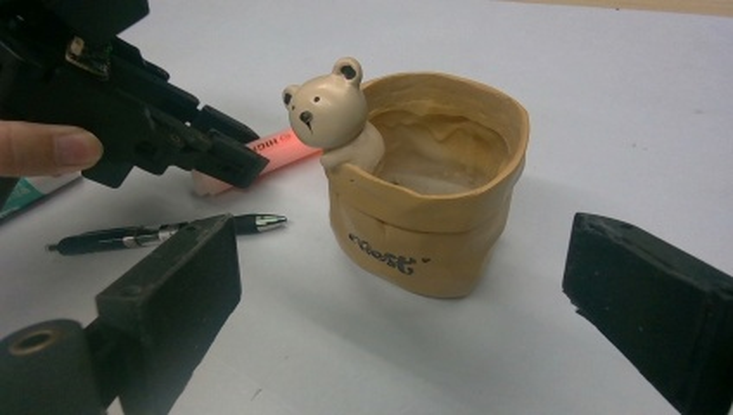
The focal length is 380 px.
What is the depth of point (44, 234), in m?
0.24
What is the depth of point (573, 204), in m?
0.20
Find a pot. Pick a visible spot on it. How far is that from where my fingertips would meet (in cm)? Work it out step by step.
Where the fingertips would meet: at (395, 235), depth ≈ 11.2 cm
Pot: at (433, 215), depth ≈ 12.5 cm
Forward = object depth - fingertip depth = 12.5 - 11.2 = 1.3 cm
Right of the fingertips ≈ 1.4 cm
Down from the fingertips ≈ -0.6 cm
Distance = √(forward² + right² + down²) = √(1.3² + 1.4² + (-0.6)²) = 2.0 cm
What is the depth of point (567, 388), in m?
0.14
